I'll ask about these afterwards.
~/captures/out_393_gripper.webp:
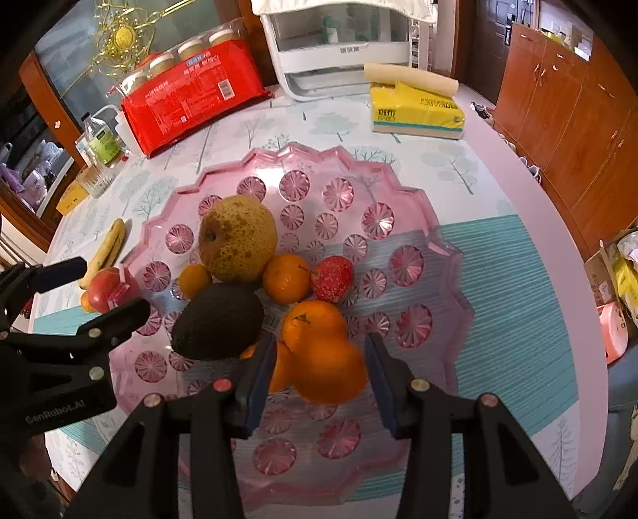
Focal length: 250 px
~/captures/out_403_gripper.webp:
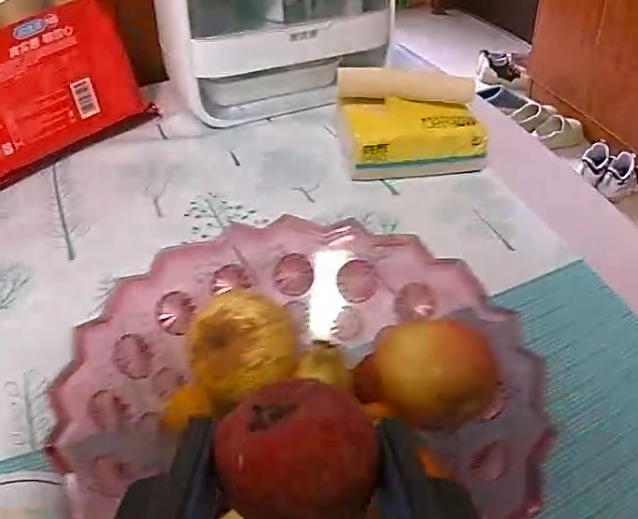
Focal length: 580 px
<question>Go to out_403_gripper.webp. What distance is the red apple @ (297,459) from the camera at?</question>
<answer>3.9 inches</answer>
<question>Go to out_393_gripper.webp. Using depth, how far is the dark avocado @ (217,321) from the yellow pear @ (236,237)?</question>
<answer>2.4 inches</answer>
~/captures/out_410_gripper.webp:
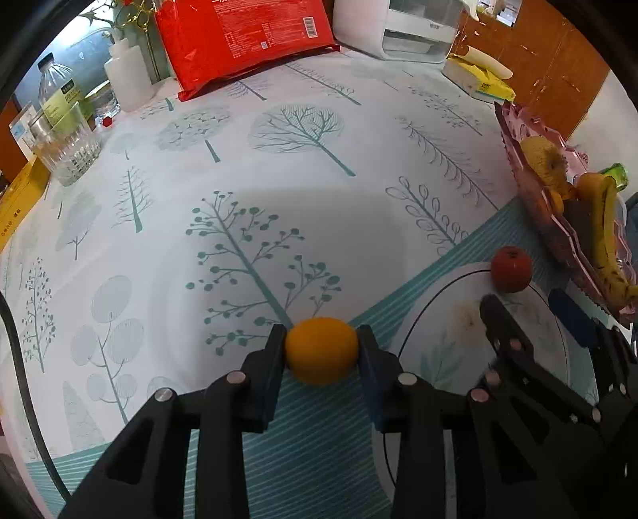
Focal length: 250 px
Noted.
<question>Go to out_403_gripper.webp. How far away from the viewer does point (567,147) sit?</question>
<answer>80.0 inches</answer>
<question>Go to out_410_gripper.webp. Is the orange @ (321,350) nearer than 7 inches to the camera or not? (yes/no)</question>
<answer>yes</answer>
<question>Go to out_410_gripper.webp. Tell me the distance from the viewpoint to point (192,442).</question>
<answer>3.9 inches</answer>
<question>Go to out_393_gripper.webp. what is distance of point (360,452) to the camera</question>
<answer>4.2 inches</answer>
